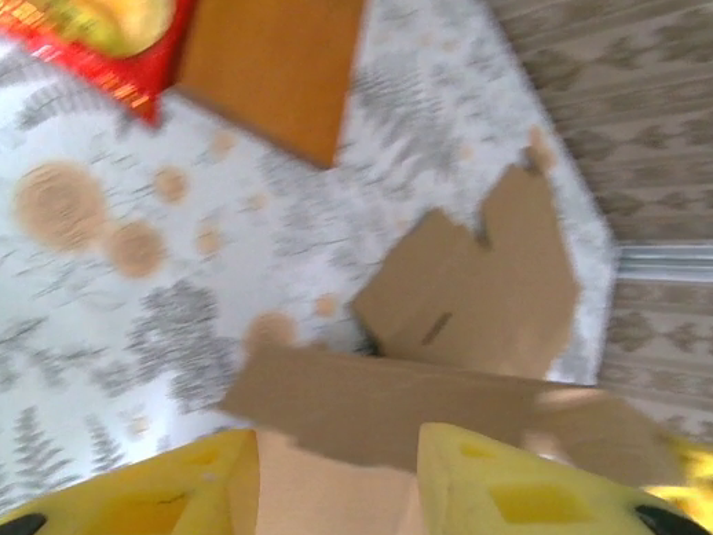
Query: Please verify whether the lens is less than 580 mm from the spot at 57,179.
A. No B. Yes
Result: B.
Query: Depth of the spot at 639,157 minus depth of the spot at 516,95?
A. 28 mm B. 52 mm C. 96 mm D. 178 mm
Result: C.
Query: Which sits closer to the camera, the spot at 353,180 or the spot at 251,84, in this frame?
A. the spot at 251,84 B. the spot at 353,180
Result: A.
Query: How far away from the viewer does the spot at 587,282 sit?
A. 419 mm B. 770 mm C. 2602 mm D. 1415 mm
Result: B.
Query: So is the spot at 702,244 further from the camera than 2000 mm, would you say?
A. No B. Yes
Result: A.
